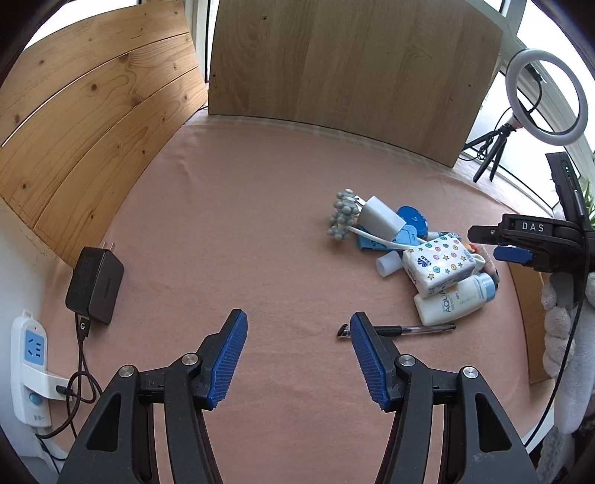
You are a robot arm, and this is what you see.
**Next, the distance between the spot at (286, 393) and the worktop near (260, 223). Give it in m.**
0.172 m

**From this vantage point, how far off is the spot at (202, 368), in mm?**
71 mm

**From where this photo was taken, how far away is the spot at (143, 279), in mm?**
189 mm

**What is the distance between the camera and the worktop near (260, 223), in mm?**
245 mm

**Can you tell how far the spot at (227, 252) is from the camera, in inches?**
8.7 in

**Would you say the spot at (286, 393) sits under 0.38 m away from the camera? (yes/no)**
yes

